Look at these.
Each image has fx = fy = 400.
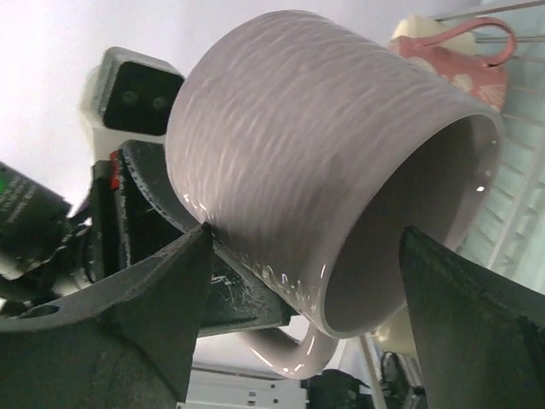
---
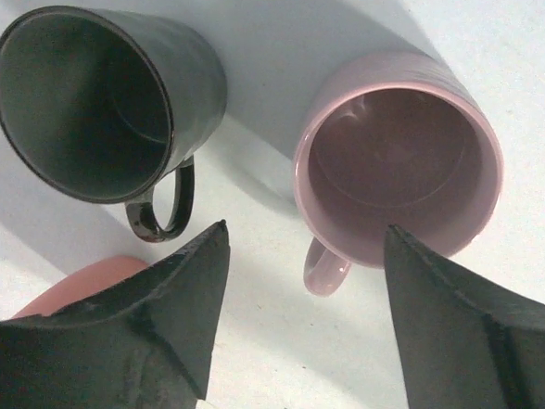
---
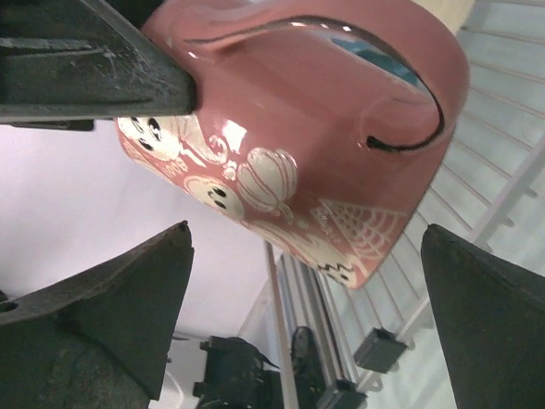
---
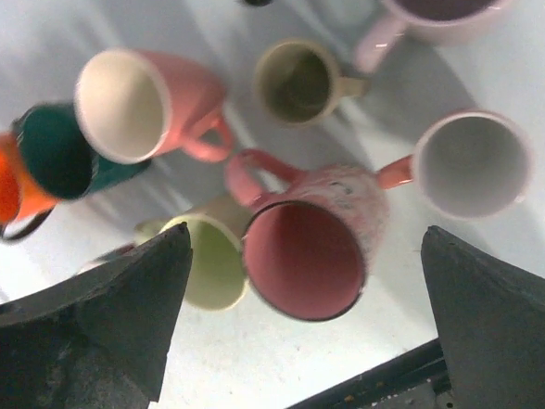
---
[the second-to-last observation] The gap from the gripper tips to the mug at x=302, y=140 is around four centimetres.
